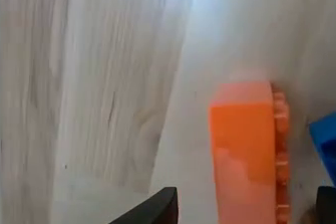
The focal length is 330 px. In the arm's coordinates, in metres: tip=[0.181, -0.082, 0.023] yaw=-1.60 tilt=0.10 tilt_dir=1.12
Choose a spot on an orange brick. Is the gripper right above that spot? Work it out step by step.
Orange brick: at (246, 178)
Going straight down, the gripper lands at: (246, 203)
Error right in the image ~ 0.000 m
Error up in the image ~ 0.011 m
Image right, in the arm's axes = (cos(yaw), sin(yaw)) = (cos(-1.60), sin(-1.60)) = (-0.029, -1.000)
Image up, in the arm's axes = (-sin(yaw), cos(yaw)) = (1.000, -0.029)
Move = error right * image right + error up * image up = 0.000 * (-0.029, -1.000) + 0.011 * (1.000, -0.029) = (0.011, 0.000) m
New position = tip + move = (0.181, -0.082) + (0.011, 0.000) = (0.192, -0.082) m
Distance to move = sqrt(0.011**2 + 0.000**2) = 0.011 m
Lined up (within 0.02 m)? 0.011 < 0.02, so yes
